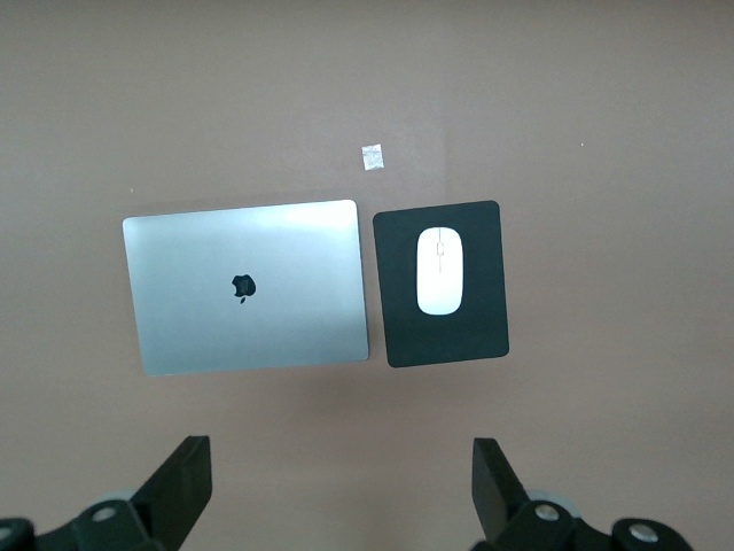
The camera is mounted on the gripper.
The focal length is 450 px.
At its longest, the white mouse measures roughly 114 mm.
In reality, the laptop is 210 mm wide.
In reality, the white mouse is 60 mm wide.
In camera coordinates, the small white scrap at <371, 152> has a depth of 562 mm.
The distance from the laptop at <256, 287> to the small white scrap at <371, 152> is 227 mm.
